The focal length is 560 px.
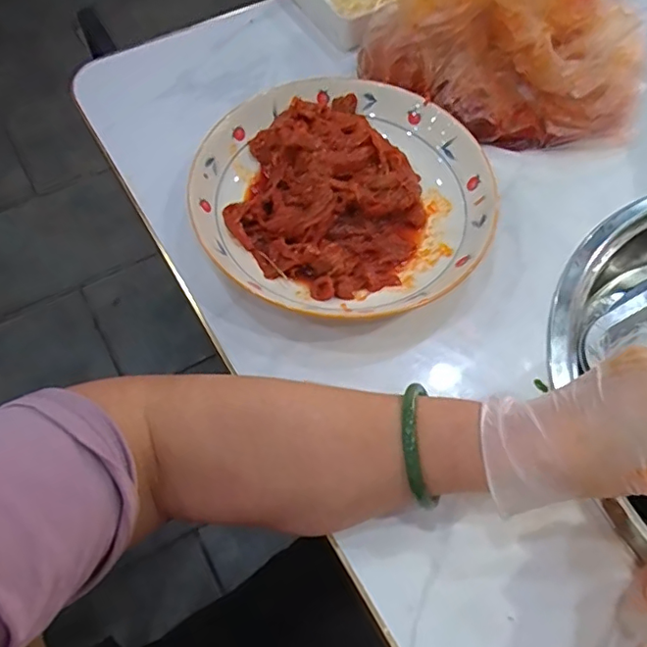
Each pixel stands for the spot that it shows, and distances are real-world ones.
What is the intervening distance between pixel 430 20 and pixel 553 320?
0.834ft

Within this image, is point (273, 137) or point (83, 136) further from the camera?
point (83, 136)

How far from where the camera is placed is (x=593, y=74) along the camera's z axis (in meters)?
0.452

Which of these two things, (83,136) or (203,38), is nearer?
(203,38)

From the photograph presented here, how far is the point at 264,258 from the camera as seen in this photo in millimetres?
413

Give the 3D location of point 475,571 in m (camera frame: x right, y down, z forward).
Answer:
(0.092, 0.150, 0.338)

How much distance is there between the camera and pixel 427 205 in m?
0.443

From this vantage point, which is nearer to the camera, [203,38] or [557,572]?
[557,572]

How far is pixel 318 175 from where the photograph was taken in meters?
0.426

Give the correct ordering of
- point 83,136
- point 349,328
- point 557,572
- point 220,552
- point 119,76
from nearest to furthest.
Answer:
1. point 557,572
2. point 349,328
3. point 119,76
4. point 220,552
5. point 83,136

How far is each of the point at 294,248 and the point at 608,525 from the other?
0.276 metres

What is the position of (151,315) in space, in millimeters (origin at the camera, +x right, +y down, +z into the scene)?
(-376, -18, 1220)

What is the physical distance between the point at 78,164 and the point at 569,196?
45.30 inches

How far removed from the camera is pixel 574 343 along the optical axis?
0.413 metres

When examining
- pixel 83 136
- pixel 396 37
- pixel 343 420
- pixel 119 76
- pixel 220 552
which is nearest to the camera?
pixel 343 420

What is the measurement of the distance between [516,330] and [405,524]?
165 mm

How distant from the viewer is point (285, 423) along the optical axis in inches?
11.96

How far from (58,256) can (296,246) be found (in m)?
0.978

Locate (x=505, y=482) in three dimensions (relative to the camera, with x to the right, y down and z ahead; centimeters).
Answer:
(9.5, 8.4, 29.3)

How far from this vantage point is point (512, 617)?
32.7 centimetres

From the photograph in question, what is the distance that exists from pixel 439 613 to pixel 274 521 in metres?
0.112

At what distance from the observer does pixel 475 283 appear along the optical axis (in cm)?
42.5

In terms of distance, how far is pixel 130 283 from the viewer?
4.013 ft
